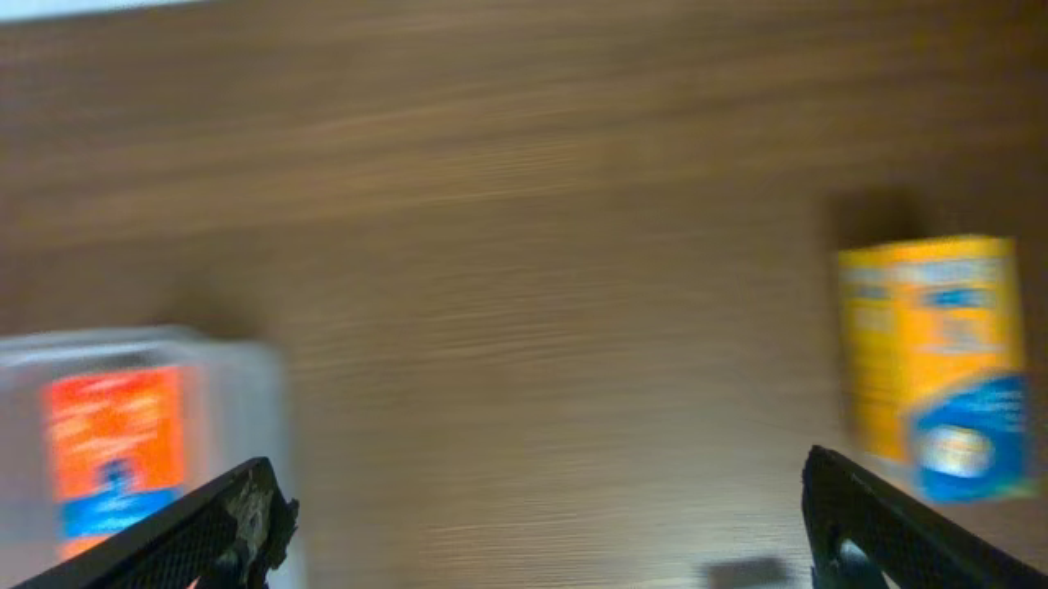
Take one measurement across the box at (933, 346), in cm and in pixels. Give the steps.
Physical size ≈ 14.1 cm
Edge pixels: (924, 241), (948, 502)
Apparent size = √((948 − 924)² + (502 − 241)²) = 262 px
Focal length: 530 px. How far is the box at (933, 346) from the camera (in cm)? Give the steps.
Depth = focal length × physical size ÷ apparent size = 530 × 14.1 ÷ 262 = 28.5 cm
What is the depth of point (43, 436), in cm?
33.2
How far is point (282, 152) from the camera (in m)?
0.337
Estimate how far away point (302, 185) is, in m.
0.337
